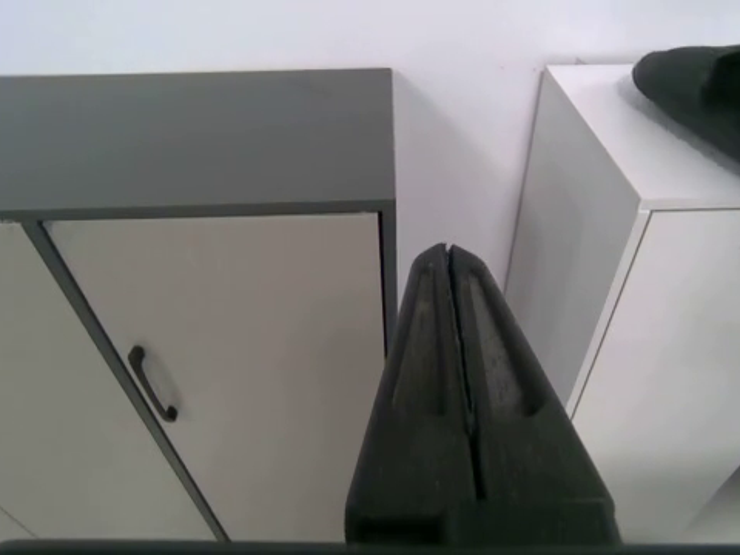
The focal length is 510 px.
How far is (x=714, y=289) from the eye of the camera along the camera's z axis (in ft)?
1.272

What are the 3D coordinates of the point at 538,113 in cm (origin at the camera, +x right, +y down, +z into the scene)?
(18.5, -18.0, 55.6)

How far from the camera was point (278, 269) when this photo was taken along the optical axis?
378 millimetres

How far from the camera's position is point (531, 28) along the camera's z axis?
51.5 cm

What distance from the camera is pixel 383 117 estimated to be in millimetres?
441

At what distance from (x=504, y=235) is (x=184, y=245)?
450mm

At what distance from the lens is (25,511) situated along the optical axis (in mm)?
675

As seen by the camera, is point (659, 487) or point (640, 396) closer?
point (640, 396)

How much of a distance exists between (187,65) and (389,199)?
332 mm

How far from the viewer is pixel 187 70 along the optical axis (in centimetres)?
54.8

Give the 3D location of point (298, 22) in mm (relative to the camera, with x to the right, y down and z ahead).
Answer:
(-71, -252, 517)

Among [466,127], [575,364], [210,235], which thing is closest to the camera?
[210,235]

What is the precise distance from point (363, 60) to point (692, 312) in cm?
39.6

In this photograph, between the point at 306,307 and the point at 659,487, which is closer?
the point at 306,307

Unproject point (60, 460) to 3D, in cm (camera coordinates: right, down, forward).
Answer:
(-33.5, 19.9, 58.0)

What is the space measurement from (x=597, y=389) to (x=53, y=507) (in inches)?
26.15

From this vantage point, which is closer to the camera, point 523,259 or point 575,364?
point 575,364

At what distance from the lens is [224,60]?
1.778 feet

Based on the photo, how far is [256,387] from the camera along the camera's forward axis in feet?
1.566

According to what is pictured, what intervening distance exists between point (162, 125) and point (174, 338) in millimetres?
179

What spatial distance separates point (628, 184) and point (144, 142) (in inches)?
14.68

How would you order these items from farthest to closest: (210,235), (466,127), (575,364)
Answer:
(466,127)
(575,364)
(210,235)

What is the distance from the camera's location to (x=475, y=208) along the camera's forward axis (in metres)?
0.665
